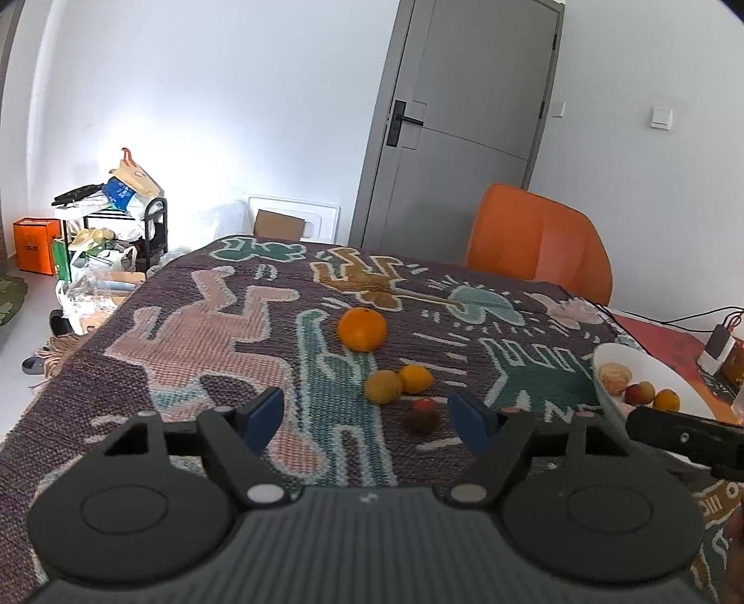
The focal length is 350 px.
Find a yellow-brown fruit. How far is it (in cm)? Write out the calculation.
Location: (383, 386)
Edge pixels: (363, 387), (402, 387)
Span in the image = 402 - 363 = 39 px
Actual span: about 2.8 cm
Depth = focal length * actual span / span in the image = 350 * 2.8 / 39 = 25.1 cm
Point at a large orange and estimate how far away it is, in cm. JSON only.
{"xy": [362, 330], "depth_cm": 29.5}
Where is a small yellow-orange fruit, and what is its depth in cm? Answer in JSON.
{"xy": [415, 379], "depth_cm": 26.1}
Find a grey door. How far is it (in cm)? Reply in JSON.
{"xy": [456, 121], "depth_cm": 148.8}
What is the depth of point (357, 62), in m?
1.316
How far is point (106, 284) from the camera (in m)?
0.953
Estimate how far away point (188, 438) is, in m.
0.083
